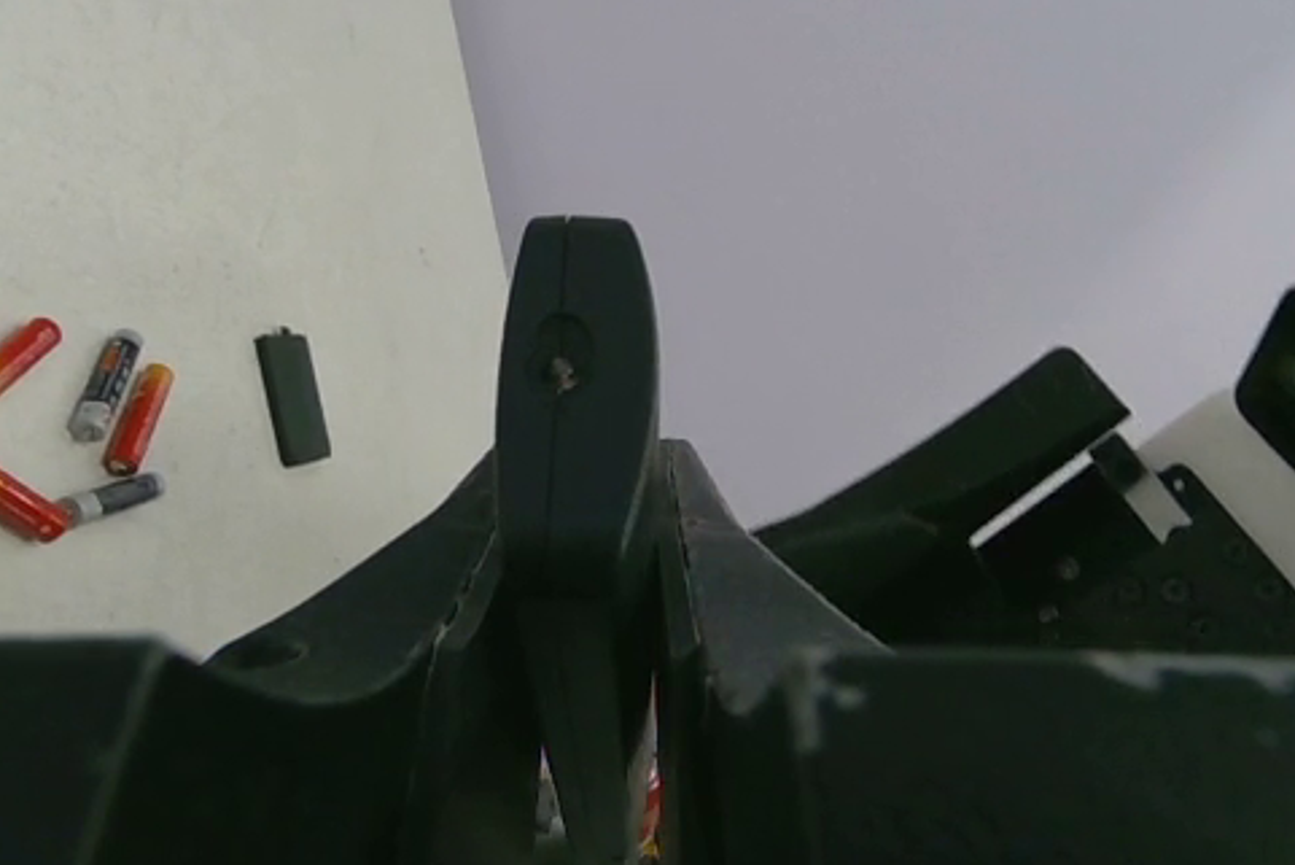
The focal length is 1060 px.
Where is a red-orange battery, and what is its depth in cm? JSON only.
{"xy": [125, 448], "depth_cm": 33.5}
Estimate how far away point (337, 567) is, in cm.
47.0
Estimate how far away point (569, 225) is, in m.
0.10
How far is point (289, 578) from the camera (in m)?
0.43
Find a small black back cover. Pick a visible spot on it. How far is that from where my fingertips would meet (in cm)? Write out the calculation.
Where the fingertips would meet: pixel (602, 454), depth: about 14.9 cm
Small black back cover: pixel (286, 367), depth: about 45.3 cm
Forward = object depth - fingertip depth = 45.3 - 14.9 = 30.4 cm
Right of the fingertips: about -14.6 cm
Down from the fingertips: about -0.2 cm
Straight-line distance = sqrt(forward^2 + right^2 + down^2) = sqrt(30.4^2 + (-14.6)^2 + (-0.2)^2) = 33.7 cm
